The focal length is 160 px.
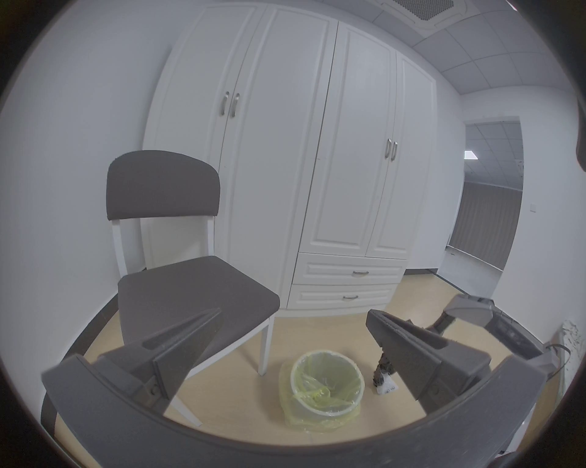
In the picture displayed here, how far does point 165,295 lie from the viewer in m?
0.321

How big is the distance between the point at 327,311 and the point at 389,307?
59.8cm

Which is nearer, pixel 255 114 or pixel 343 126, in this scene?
pixel 255 114

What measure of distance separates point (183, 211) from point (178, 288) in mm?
253

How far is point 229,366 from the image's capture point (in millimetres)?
530

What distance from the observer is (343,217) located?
0.760 meters

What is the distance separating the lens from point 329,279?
2.802ft

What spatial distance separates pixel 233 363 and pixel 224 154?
89.7cm

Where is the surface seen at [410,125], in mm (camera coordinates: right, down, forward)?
(674, -631, 659)

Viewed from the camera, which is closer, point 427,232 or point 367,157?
point 367,157

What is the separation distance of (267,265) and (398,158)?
2.956 ft

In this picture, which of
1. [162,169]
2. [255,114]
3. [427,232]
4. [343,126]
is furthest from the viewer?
[427,232]

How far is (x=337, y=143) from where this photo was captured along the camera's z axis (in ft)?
2.112

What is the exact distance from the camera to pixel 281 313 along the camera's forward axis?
2.911ft

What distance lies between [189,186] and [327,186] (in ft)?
1.847

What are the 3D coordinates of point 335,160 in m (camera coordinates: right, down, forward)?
(0.196, -0.340, 0.667)

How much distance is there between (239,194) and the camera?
64.1cm

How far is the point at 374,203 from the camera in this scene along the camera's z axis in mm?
769

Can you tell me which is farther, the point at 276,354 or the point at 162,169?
the point at 276,354

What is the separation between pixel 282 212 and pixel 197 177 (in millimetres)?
372

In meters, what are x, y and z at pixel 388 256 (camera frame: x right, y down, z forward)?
(0.597, 0.132, 0.893)

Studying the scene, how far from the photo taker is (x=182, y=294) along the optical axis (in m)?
0.344

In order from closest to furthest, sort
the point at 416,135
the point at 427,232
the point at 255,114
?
the point at 255,114 → the point at 416,135 → the point at 427,232
